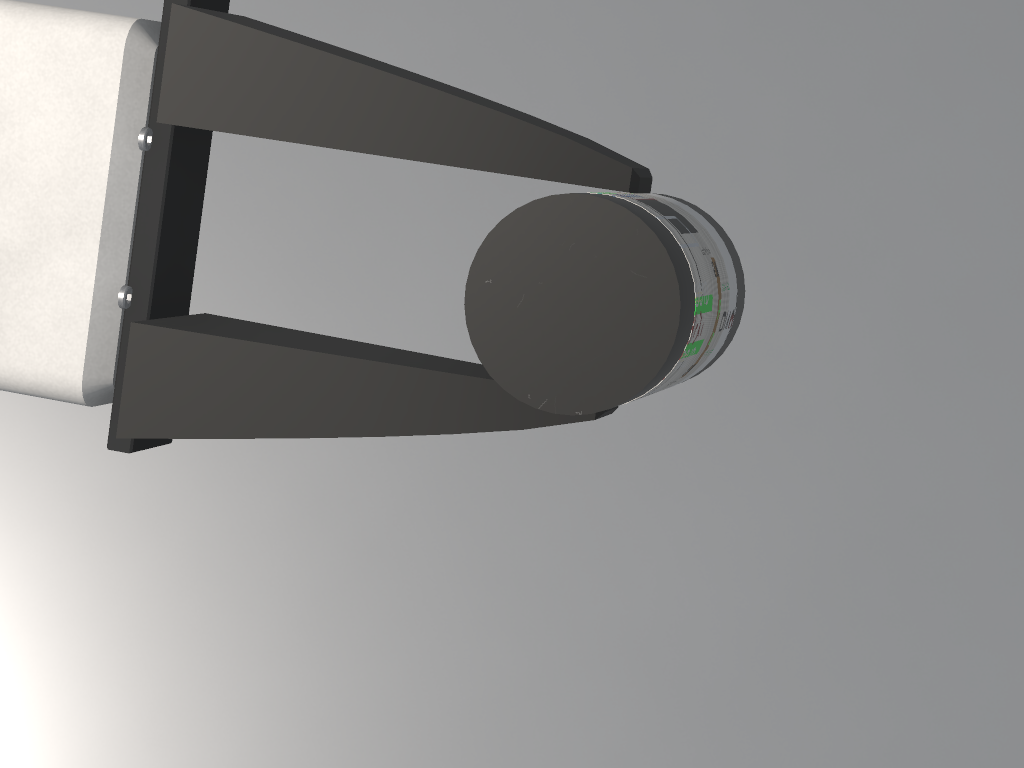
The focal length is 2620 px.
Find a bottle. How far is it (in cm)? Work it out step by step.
Location: (602, 299)
Edge pixels: (604, 193), (604, 409)
Size in the image = 409 - 193 = 216 px
Actual size ≈ 4.1 cm
Distance from the camera = focal length · actual size / size in the image = 2620 · 4.1 / 216 = 49.7 cm
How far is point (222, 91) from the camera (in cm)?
54.4
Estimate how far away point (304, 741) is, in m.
0.695
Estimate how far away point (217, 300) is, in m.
0.732
